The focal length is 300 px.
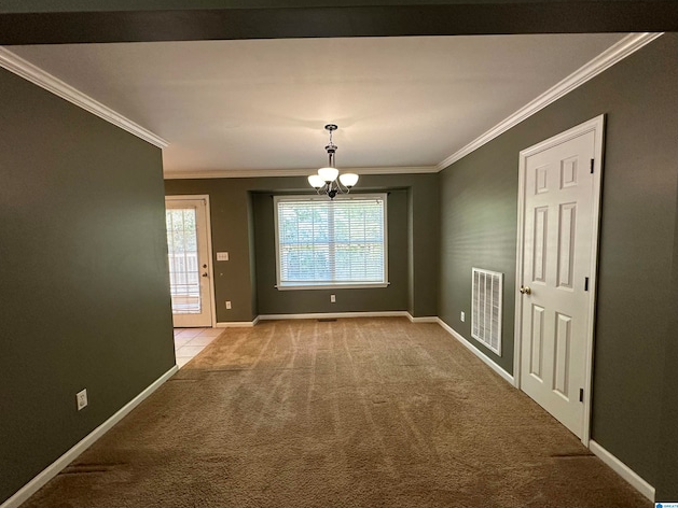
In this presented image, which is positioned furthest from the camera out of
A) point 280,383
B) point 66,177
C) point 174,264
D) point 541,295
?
point 174,264

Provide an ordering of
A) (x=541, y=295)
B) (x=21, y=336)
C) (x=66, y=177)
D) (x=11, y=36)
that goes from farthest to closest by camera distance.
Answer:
(x=541, y=295) > (x=66, y=177) > (x=21, y=336) > (x=11, y=36)

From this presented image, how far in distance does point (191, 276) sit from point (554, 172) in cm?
492

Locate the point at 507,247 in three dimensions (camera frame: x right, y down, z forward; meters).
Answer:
(1.63, -0.07, 2.96)

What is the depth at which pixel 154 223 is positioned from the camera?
302 centimetres

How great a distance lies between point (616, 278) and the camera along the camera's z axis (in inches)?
70.6

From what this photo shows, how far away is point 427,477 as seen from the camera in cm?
177

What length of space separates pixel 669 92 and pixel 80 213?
11.5 ft

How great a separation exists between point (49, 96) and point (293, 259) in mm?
3744

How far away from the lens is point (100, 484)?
1766mm

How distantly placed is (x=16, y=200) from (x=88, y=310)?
0.86m

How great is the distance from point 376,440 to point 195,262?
4013 mm

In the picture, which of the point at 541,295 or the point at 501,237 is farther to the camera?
the point at 501,237

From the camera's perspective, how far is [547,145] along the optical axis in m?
2.35

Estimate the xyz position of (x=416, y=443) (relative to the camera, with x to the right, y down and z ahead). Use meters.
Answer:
(0.52, 1.29, 2.06)

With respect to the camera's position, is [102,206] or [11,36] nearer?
[11,36]

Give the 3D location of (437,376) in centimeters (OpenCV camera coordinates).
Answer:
(99, 124, 309)

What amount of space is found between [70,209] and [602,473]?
373 centimetres

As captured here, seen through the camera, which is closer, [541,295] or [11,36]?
[11,36]

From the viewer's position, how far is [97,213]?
2.29 meters

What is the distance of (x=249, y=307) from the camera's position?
4.96m

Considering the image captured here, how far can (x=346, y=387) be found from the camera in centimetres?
287

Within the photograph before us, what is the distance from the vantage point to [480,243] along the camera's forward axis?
3506mm
